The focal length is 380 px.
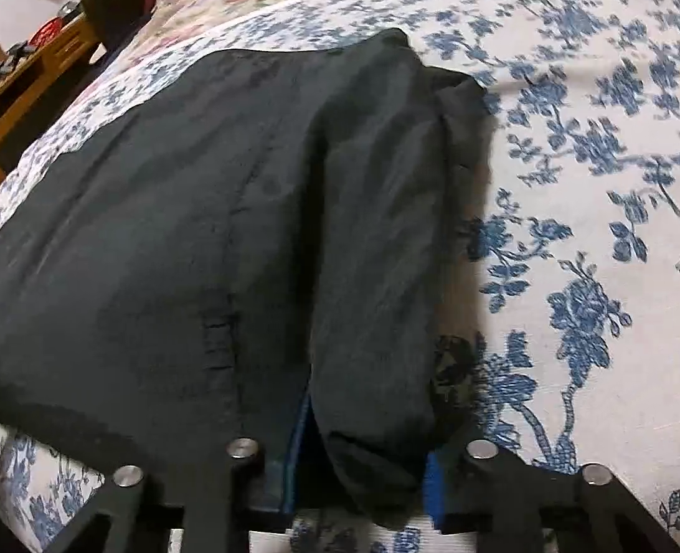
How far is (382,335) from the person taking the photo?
0.105 metres

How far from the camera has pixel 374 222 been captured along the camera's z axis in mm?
130

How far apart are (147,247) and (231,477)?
0.128 meters

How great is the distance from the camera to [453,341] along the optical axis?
11.9cm

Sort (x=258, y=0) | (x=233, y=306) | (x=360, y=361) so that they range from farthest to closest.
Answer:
(x=258, y=0) > (x=233, y=306) > (x=360, y=361)

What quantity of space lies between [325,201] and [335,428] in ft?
0.288

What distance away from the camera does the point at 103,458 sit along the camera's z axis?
0.399ft

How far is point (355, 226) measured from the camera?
134mm

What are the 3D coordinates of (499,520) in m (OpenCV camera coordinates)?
(0.027, 0.042, 0.052)

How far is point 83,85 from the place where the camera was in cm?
117.6

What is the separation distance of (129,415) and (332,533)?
0.085 meters

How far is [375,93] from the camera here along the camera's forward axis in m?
0.166

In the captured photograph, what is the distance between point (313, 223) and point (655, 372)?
0.130 metres

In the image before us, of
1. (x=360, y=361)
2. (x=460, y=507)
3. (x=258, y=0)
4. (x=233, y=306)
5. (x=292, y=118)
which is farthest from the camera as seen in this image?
(x=258, y=0)

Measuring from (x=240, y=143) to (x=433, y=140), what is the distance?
0.333 ft

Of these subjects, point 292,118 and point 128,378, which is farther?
point 292,118

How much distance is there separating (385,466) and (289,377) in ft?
0.138

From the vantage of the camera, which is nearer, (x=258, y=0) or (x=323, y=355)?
(x=323, y=355)

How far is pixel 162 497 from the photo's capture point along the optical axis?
2.40 inches

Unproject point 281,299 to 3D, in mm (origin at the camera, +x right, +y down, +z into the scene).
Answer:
(-20, 8, 130)

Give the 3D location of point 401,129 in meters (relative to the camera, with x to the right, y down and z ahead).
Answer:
(0.025, -0.061, 0.152)

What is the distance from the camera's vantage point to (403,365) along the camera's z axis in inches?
3.80
